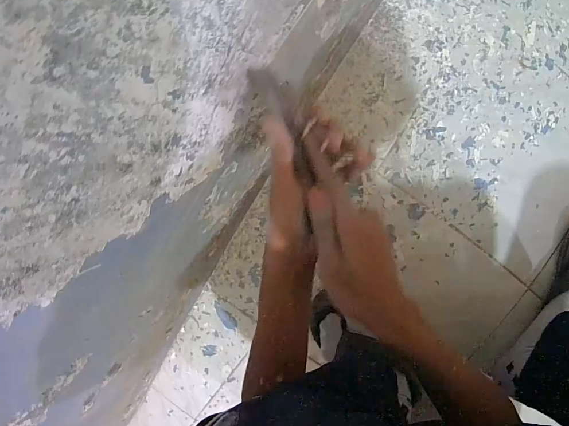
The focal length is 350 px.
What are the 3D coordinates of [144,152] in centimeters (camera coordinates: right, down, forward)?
(-8.5, -3.7, 20.2)

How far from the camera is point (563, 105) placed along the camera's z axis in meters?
0.382

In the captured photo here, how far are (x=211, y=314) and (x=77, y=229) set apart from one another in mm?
434

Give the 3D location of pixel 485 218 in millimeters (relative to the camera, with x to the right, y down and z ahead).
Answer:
(288, 7, 448)

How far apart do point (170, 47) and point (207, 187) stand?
0.185 metres

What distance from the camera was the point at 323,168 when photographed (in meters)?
0.287

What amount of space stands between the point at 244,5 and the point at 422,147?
34.1cm

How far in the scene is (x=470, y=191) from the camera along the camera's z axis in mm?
446

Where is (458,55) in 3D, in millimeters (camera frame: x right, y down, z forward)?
(245, -222, 418)

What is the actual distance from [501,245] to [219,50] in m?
0.457

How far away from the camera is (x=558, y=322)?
1.162ft

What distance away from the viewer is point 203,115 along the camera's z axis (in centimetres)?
24.2

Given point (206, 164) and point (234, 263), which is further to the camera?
point (234, 263)

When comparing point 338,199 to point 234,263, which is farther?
point 234,263

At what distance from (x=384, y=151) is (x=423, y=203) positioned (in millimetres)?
91

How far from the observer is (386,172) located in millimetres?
473

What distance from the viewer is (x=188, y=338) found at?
1.980 feet

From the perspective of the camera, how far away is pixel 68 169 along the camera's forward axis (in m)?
0.147

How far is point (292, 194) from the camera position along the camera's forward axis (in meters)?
0.282

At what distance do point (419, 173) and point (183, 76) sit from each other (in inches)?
14.36
